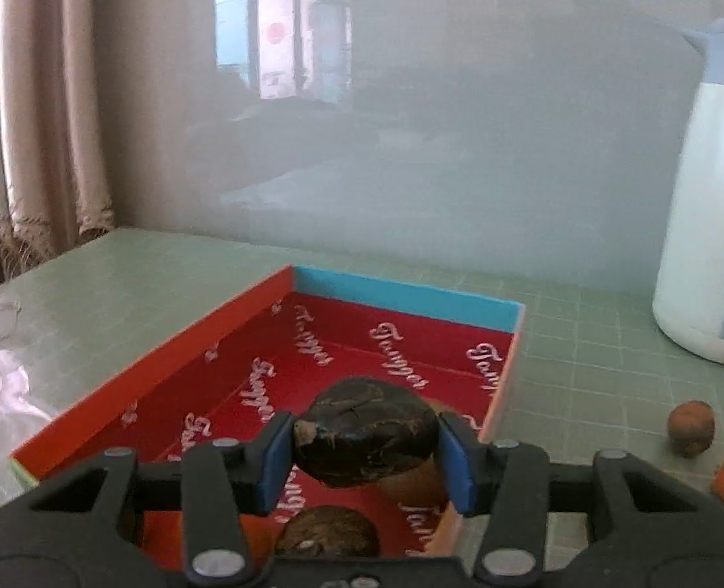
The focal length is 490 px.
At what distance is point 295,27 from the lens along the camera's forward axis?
48.7 cm

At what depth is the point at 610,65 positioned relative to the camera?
0.372 meters

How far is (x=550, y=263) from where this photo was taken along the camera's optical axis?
0.465m

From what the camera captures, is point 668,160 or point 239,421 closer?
point 239,421

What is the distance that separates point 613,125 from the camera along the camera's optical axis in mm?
392

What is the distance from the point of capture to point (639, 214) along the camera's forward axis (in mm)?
408

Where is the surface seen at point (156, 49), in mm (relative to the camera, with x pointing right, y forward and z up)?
(-279, 574, 335)

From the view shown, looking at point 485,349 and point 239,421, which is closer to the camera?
point 239,421

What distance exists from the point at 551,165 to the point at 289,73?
298 mm

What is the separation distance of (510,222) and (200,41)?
1.427ft

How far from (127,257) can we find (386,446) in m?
0.515

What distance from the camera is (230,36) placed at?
20.59 inches

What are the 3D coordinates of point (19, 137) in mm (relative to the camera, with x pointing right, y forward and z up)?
(-491, 560, 229)

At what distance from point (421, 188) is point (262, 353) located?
0.260 m

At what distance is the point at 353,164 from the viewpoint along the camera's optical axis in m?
0.519

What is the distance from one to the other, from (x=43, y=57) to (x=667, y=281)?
819 millimetres

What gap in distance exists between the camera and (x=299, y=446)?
116mm

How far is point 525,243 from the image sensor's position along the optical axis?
0.469 m

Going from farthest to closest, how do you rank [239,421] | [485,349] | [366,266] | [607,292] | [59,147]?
1. [59,147]
2. [366,266]
3. [607,292]
4. [485,349]
5. [239,421]

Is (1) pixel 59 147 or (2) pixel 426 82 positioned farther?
(1) pixel 59 147

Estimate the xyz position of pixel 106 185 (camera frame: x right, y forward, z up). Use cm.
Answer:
(-38.4, 66.4, 16.6)

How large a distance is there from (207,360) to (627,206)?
384 mm

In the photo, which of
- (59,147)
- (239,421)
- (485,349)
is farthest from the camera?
(59,147)
